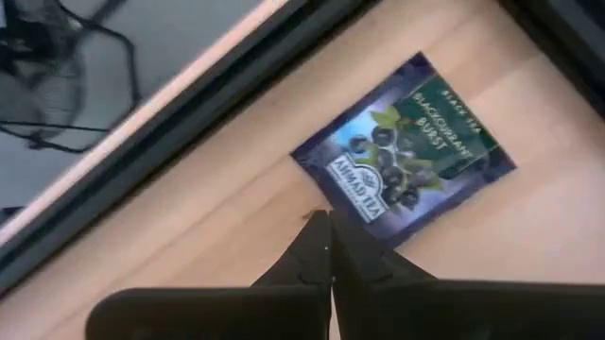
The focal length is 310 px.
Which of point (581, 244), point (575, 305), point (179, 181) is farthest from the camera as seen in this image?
point (179, 181)

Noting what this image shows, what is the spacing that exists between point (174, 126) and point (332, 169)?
3.20 inches

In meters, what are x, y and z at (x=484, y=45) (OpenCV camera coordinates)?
(0.081, -0.055, 0.133)

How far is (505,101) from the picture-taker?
0.13 metres

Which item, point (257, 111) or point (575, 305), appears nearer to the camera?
point (575, 305)

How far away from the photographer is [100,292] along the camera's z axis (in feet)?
0.59

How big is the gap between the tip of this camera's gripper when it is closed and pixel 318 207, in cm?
4.1

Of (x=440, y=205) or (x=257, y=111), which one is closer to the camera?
(x=440, y=205)

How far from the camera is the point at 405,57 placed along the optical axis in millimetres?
140

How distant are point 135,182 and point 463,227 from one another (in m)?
0.17

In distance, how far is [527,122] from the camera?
0.424 ft

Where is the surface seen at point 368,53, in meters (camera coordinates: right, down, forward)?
(0.032, -0.056, 0.144)

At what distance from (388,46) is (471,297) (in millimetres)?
131

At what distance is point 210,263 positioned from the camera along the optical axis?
0.16m

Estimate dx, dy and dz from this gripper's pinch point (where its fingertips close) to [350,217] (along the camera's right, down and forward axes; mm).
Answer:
(13, 3, 33)

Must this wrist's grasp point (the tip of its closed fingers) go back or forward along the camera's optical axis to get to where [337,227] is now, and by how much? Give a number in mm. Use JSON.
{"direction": "back", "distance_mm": 20}

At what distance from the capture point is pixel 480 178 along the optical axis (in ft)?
0.43

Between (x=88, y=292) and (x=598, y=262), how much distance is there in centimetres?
25.6

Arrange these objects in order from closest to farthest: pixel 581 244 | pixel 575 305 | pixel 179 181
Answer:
pixel 575 305, pixel 581 244, pixel 179 181

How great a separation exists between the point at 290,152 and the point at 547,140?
0.367 ft

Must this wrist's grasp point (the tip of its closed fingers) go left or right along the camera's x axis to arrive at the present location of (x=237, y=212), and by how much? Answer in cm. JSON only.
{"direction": "left", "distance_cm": 4.3}

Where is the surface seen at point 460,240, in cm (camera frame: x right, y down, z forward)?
(7.1, 3.0, 13.5)

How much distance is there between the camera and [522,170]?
0.13 metres

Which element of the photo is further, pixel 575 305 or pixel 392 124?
pixel 392 124

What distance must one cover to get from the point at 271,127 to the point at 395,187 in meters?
0.07

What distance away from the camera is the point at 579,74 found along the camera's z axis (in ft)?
0.40

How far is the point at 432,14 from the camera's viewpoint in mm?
138
